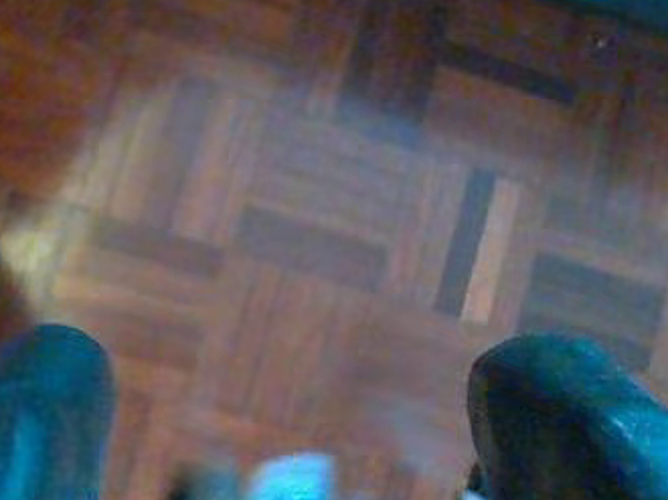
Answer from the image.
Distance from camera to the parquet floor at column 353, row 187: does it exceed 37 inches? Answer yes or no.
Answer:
No.
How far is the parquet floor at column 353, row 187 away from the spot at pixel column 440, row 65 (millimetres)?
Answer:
129 millimetres.
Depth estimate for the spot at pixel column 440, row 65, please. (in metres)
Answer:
0.720 metres.
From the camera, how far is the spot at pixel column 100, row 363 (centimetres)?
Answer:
9.3 centimetres.
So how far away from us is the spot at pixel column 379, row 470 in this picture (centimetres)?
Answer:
66.8 centimetres.
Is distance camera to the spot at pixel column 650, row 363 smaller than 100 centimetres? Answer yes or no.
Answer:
Yes.
